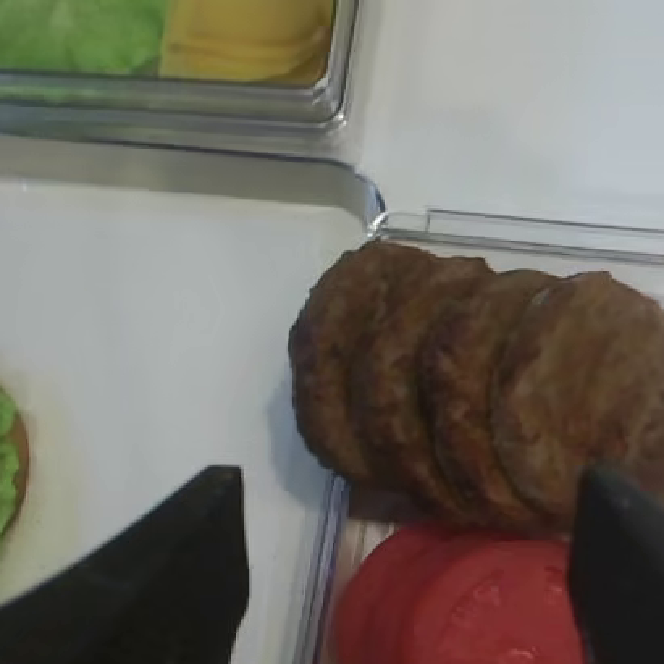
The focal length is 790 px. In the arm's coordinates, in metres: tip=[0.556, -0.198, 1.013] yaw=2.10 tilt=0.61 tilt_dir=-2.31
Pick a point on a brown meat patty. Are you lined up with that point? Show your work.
Brown meat patty: at (369, 281)
Where the gripper would land if lowered straight down: (495, 526)
Error right in the image ≈ -0.037 m
Error up in the image ≈ 0.077 m
Image right, in the arm's axes = (cos(yaw), sin(yaw)) = (cos(2.10), sin(2.10)) = (-0.505, 0.863)
Image up, in the arm's axes = (-sin(yaw), cos(yaw)) = (-0.863, -0.505)
Move = error right × image right + error up × image up = -0.037 × (-0.505, 0.863) + 0.077 × (-0.863, -0.505) = (-0.048, -0.071) m
New position = tip + move = (0.556, -0.198) + (-0.048, -0.071) = (0.508, -0.269) m
Length of the move = √((-0.048)² + (-0.071)²) = 0.086 m
Lined up (within 0.02 m)? 0.086 ≥ 0.02, so no
